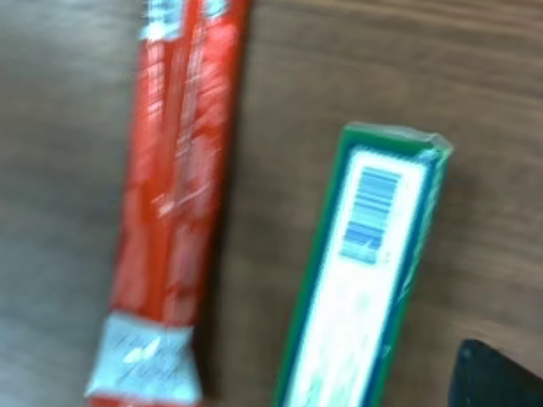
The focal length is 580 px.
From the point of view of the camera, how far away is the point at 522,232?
168 mm

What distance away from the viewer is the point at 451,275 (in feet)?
0.560

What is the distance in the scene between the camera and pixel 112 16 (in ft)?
0.571

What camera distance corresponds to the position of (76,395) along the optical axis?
185 millimetres

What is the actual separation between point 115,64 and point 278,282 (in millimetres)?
84

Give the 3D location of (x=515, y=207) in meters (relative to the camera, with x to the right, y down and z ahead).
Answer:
(0.068, 0.001, 0.168)

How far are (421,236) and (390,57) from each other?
0.057 metres

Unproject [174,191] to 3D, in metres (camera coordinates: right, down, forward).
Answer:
(-0.029, -0.003, 0.166)

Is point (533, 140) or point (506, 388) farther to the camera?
point (533, 140)

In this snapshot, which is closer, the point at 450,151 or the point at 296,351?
the point at 296,351

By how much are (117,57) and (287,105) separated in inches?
2.20

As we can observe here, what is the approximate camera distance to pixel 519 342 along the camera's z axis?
0.560 ft

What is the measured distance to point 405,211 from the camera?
13.7cm

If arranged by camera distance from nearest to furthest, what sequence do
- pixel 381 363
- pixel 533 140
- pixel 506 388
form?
pixel 506 388 < pixel 381 363 < pixel 533 140

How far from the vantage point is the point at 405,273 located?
14.0cm

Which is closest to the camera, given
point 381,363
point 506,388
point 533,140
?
point 506,388

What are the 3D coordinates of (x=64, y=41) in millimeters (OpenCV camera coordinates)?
(-67, -52, 176)

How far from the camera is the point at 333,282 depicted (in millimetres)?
140

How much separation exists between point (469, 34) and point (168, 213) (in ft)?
0.327

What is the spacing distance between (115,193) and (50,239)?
0.027m

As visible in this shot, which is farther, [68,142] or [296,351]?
[68,142]

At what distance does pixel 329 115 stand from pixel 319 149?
0.41 inches

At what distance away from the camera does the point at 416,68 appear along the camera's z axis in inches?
6.57
